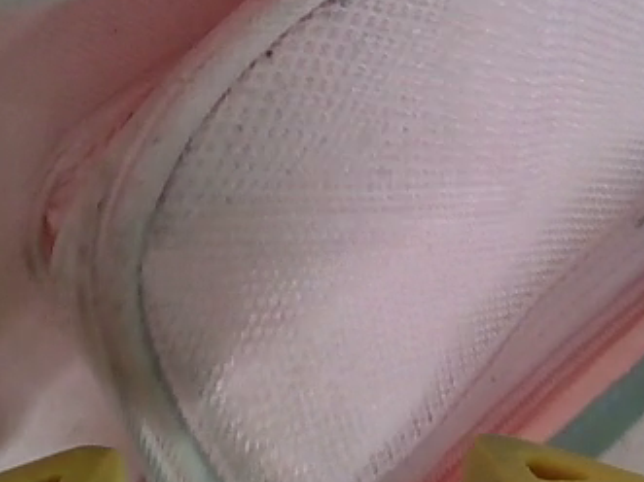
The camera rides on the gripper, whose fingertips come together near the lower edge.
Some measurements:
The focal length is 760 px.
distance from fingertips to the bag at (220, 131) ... 4.3 cm
